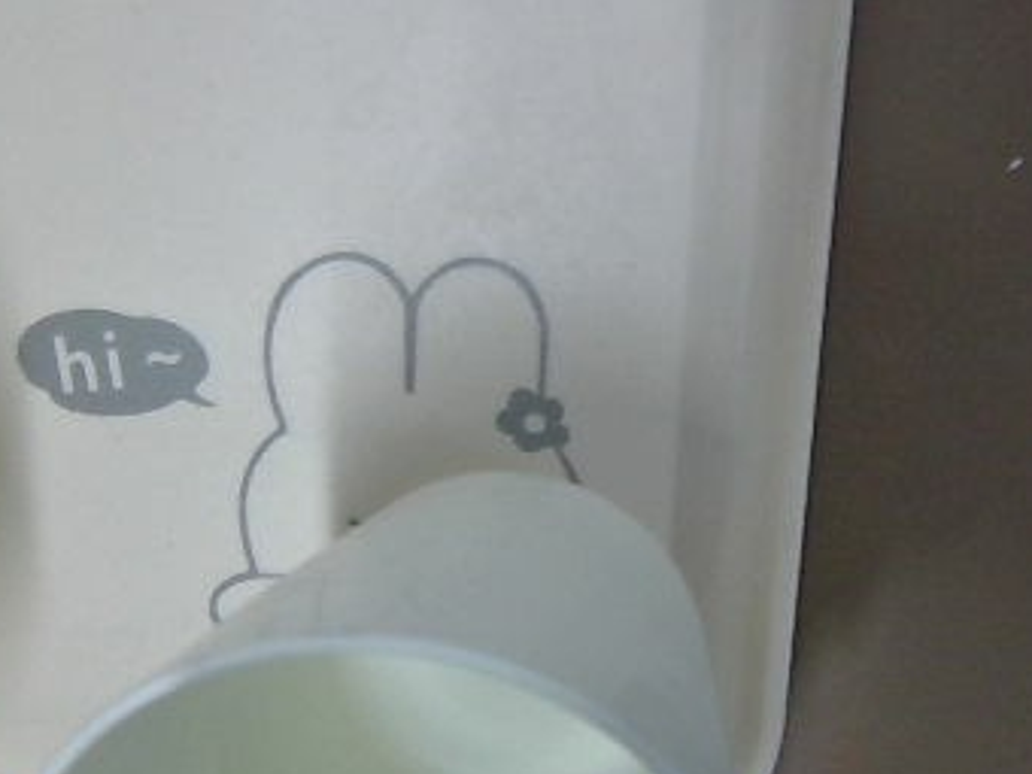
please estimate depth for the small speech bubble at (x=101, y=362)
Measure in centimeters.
about 21 centimeters
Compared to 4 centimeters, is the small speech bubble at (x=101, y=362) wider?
no
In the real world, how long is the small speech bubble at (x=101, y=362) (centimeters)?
about 3 centimeters
